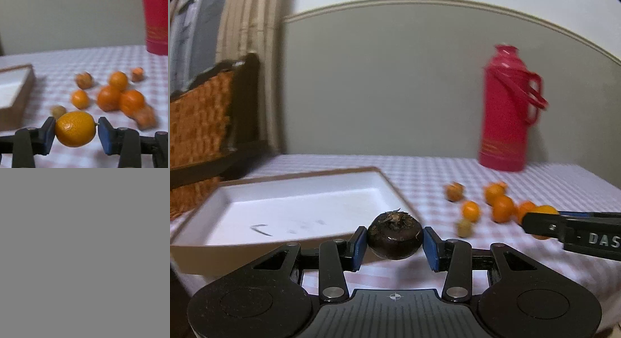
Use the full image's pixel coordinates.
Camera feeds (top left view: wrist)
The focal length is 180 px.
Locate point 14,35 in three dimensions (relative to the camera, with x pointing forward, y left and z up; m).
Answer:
(0.778, 0.326, 0.226)

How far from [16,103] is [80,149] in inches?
5.31

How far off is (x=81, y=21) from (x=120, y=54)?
8.84 inches

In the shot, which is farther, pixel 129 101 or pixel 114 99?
pixel 114 99

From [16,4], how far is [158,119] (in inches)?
28.94

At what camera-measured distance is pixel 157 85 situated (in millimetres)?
326

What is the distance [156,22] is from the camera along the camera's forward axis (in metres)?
0.443

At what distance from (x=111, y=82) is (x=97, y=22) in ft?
1.247

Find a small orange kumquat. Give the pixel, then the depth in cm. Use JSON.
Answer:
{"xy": [75, 128], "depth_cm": 13.0}

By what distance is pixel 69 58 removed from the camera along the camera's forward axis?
1.875ft

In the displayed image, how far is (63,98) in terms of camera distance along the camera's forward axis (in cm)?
34.5

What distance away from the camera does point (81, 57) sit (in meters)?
0.566

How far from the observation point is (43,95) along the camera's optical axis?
1.219 feet

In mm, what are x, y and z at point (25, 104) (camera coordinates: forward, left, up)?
(329, 112, -40)

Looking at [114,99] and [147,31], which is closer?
[114,99]

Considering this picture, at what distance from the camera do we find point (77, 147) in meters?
0.219

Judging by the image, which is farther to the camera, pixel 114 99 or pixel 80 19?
pixel 80 19

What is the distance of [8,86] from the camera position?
43.5cm
